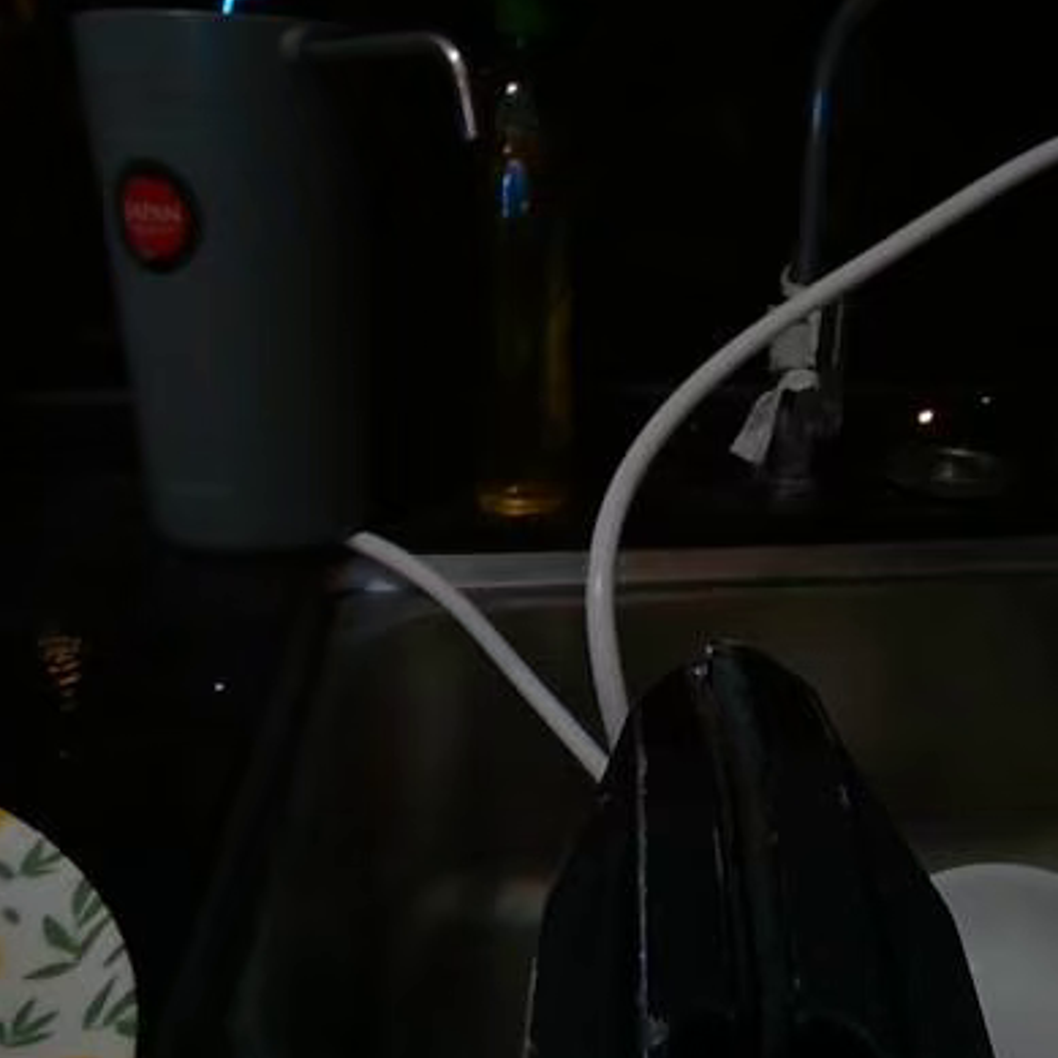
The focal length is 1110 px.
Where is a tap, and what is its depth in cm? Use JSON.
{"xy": [809, 354], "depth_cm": 58.2}
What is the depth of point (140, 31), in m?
0.450
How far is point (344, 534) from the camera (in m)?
0.555
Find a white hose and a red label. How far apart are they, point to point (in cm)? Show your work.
White hose: at (368, 545), depth: about 55.9 cm
Red label: at (156, 216), depth: about 47.2 cm
Offset across the image: about 15.8 cm
Depth offset = 55.9 - 47.2 = 8.7 cm
Straight-line distance = sqrt(offset across the image^2 + depth offset^2) = sqrt(15.8^2 + 8.7^2) = 18.0 cm
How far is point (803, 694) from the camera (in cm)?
9.9
